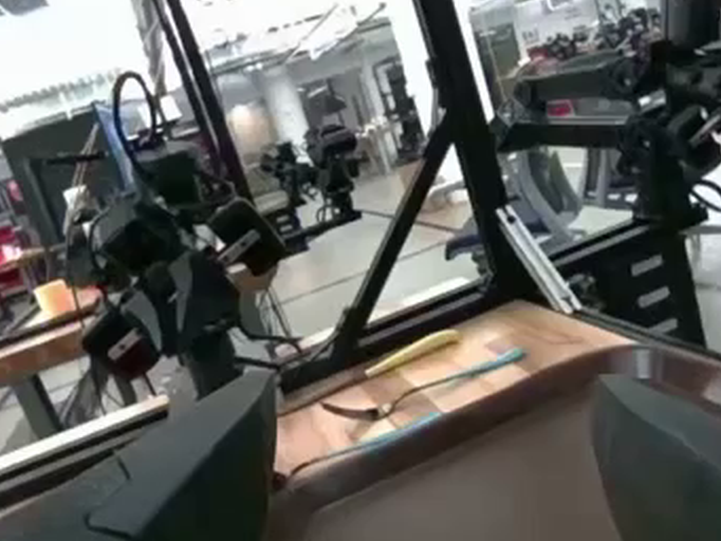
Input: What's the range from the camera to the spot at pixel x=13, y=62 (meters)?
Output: I'd estimate 4.916 meters.
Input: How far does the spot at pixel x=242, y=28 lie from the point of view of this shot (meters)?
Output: 5.119 meters.
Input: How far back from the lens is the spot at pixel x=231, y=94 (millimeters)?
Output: About 5183 millimeters.
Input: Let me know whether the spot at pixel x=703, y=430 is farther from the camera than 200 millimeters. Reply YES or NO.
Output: NO
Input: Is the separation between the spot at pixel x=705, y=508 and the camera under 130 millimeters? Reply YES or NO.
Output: YES
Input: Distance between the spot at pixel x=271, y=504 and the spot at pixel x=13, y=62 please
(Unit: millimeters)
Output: Around 5269 millimeters.
